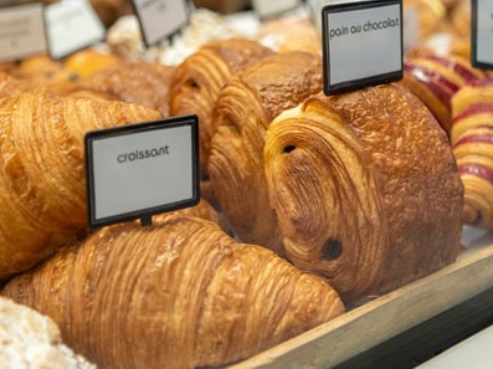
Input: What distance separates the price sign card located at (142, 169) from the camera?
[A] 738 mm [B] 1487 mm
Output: [A]
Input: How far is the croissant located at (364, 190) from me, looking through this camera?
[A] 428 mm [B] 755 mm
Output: [B]
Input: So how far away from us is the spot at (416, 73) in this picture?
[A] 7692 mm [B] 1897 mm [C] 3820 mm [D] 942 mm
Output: [D]
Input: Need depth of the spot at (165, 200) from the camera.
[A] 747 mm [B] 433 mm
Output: [A]
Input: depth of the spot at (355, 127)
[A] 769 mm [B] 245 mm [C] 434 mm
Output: [A]
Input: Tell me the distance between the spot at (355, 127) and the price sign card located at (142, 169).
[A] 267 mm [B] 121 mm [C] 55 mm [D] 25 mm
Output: [B]
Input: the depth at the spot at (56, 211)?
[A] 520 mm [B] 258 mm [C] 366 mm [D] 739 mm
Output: [D]
